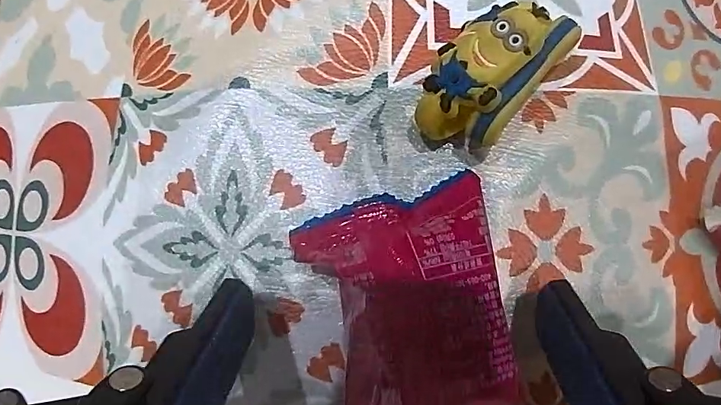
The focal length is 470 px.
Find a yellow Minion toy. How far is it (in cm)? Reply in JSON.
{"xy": [492, 82], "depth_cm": 11.6}
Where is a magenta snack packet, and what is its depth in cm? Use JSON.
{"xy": [424, 318], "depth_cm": 10.3}
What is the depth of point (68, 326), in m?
0.12
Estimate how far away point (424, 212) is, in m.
0.12
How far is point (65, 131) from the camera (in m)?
0.14
